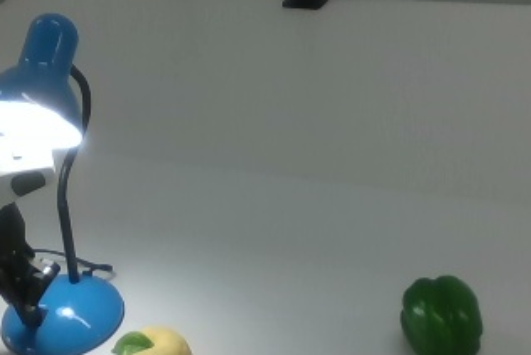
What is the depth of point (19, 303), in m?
1.08
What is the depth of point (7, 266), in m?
1.04
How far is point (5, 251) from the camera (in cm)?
100.5
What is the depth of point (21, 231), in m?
1.02
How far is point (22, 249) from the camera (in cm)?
102.1
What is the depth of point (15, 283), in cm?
105.8
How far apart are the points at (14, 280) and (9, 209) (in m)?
0.09
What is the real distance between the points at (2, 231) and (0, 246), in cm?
1.6
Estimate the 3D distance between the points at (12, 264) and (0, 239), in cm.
4.3
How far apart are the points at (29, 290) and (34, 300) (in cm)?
2.3
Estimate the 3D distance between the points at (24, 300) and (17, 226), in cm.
10.0
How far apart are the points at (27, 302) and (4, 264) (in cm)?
5.6
